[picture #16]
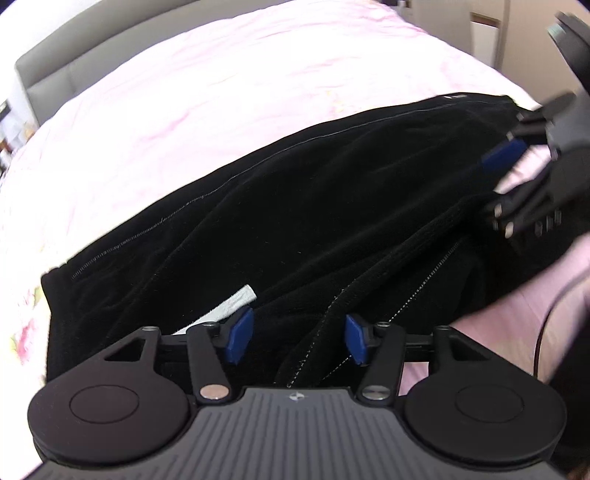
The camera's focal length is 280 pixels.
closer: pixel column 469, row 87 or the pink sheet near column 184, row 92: pixel column 469, row 87
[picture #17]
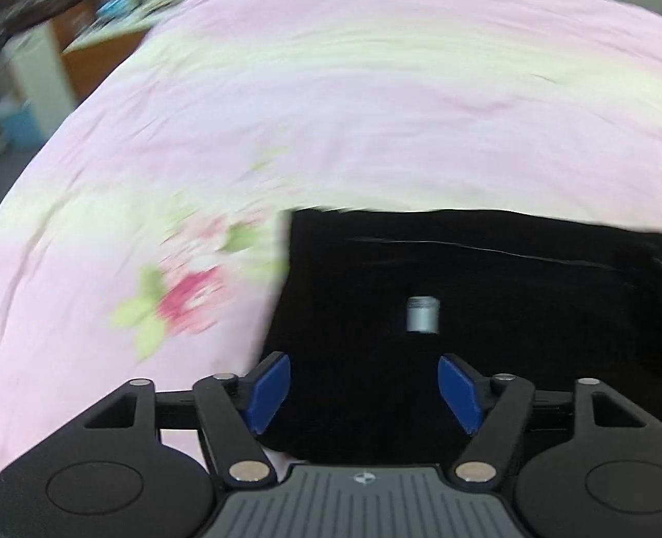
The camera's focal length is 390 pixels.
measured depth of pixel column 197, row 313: 330 millimetres
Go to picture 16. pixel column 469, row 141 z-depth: 325 millimetres
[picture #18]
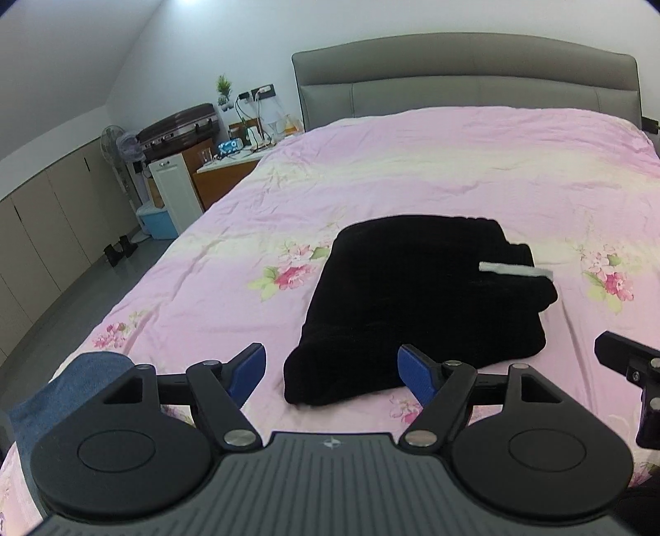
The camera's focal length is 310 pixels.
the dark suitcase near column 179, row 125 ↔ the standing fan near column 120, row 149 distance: 556 millimetres
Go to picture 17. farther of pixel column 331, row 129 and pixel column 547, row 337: pixel column 331, row 129
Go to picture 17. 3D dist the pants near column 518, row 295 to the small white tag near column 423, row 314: 89 millimetres
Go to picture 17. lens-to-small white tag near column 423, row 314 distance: 307 millimetres
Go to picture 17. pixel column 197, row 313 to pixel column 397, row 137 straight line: 308 millimetres
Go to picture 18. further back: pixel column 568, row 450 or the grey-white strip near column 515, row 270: the grey-white strip near column 515, row 270
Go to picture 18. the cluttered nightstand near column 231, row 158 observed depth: 1718 millimetres
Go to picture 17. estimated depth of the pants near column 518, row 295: 308 millimetres
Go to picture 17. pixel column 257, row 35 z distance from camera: 636 millimetres
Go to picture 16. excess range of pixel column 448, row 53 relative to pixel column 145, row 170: 113 millimetres
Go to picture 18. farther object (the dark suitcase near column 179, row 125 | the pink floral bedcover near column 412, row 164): the dark suitcase
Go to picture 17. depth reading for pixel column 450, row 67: 539 millimetres
